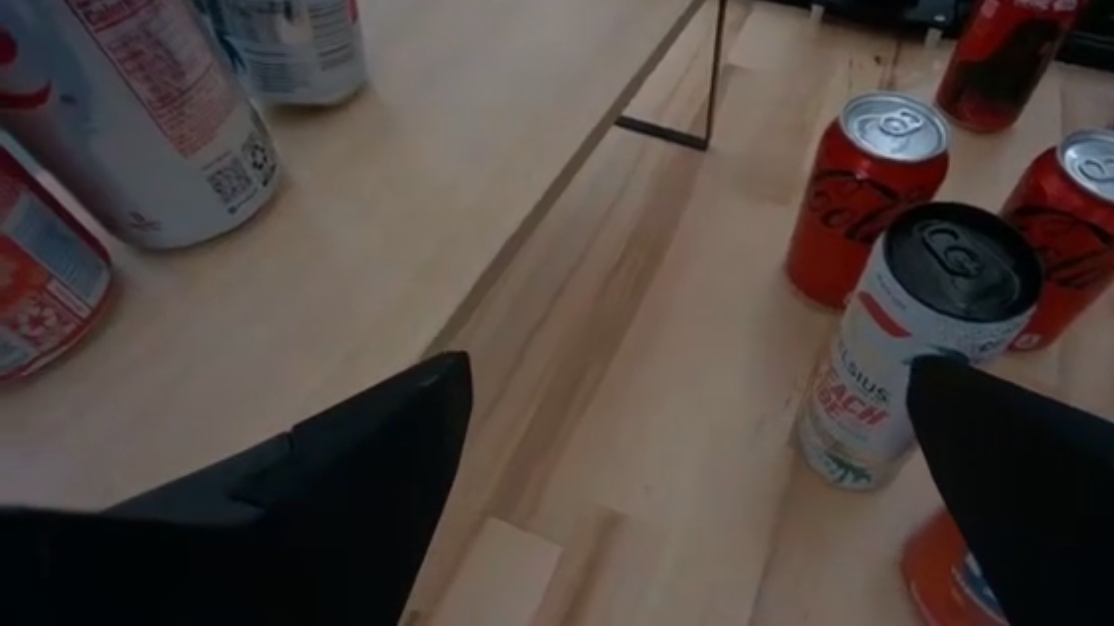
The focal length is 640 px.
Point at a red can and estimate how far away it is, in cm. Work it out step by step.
Location: (1033, 0)
Endpoints: (973, 12), (1051, 58)
Apparent span = √((1051 − 973)² + (58 − 12)²) = 91 px
Physical span ≈ 6.4 cm
Distance = focal length × physical span ÷ apparent span = 640 × 6.4 ÷ 91 = 45.0 cm
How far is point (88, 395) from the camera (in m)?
0.198
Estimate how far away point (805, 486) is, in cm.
33.2
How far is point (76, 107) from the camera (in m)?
0.186
